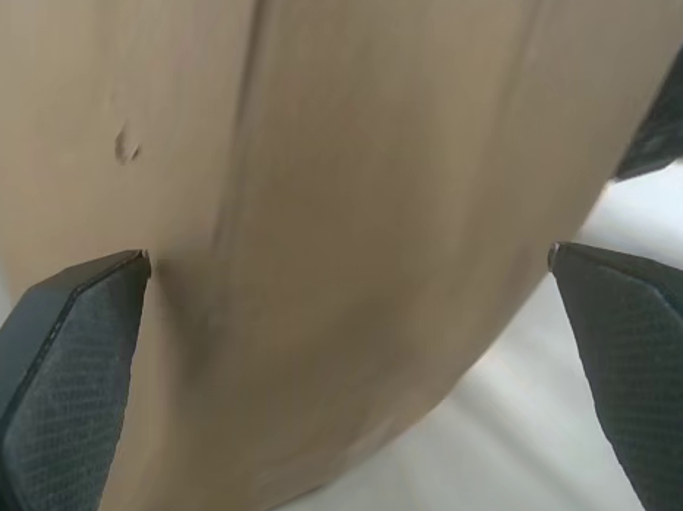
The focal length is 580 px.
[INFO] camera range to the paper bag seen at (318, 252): 8.3 cm.
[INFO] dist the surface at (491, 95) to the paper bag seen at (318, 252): 3.4 cm.
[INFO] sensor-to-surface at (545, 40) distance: 8.6 cm.
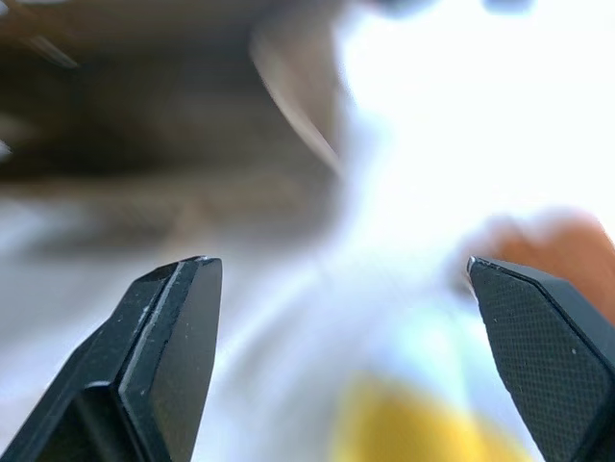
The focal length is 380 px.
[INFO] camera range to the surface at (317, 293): 18.8 cm.
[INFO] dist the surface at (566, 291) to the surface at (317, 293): 12.4 cm.
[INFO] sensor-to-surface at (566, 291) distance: 7.3 cm.
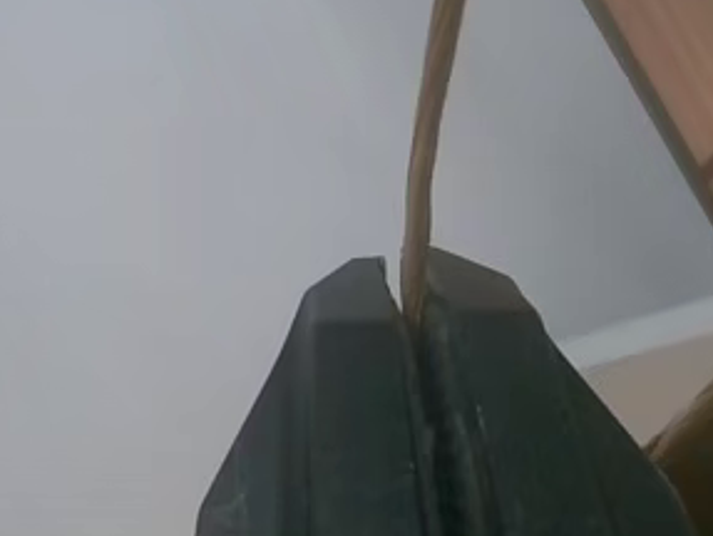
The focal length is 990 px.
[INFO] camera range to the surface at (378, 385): 7.2 cm.
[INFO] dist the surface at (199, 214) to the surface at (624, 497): 80.0 cm.
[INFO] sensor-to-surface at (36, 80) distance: 80.5 cm.
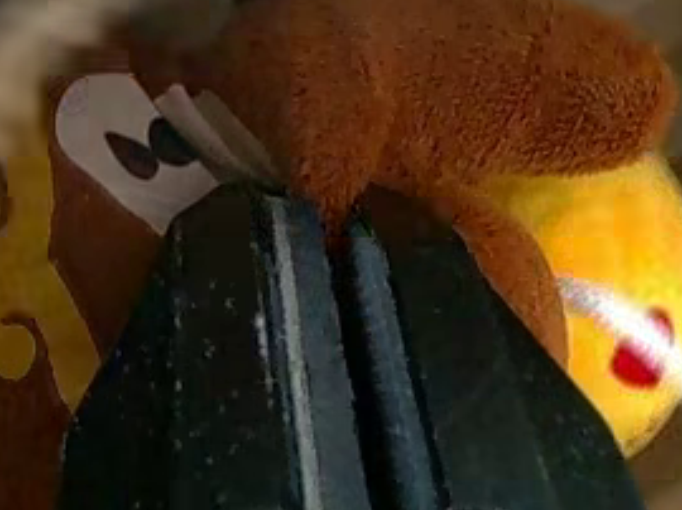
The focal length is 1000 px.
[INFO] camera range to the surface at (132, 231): 9.5 cm.
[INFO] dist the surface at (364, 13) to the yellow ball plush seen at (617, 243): 4.0 cm.
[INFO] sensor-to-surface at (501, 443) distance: 6.9 cm.
